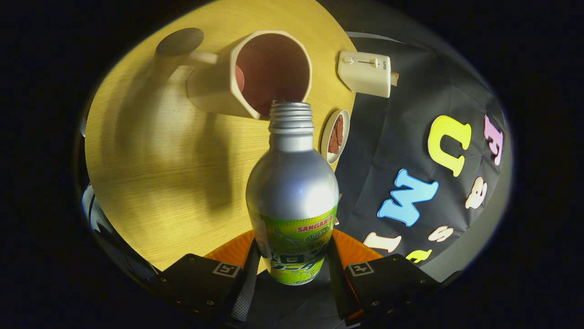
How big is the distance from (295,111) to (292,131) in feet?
0.044

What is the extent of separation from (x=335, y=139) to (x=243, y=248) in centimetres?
48.4

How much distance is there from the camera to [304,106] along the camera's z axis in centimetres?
8.1

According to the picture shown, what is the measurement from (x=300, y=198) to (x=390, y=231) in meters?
0.944

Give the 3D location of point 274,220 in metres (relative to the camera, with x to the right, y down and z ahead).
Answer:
(-0.012, 0.033, 0.081)

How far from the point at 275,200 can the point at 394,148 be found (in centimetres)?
76.4

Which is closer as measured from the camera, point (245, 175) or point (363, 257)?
point (363, 257)

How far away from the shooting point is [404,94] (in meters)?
0.515

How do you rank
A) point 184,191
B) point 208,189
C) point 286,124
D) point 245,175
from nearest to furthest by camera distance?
1. point 286,124
2. point 184,191
3. point 208,189
4. point 245,175

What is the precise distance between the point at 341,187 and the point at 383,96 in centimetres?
59.0

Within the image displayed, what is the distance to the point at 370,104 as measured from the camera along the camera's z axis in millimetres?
634

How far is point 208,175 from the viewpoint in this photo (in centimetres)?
21.0

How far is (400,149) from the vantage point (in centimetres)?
61.2

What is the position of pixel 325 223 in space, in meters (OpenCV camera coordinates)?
(0.019, 0.039, 0.089)

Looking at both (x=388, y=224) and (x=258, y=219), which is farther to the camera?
(x=388, y=224)

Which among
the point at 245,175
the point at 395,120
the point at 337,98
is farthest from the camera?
the point at 395,120

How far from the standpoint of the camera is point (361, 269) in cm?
6.4

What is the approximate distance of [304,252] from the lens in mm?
93

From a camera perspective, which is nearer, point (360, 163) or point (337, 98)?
point (337, 98)

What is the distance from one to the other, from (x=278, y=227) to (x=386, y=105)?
0.813 m

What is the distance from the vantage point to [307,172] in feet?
0.267

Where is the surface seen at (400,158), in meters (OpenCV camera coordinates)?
(0.534, -0.071, 0.620)

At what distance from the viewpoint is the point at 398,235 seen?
2.218 feet
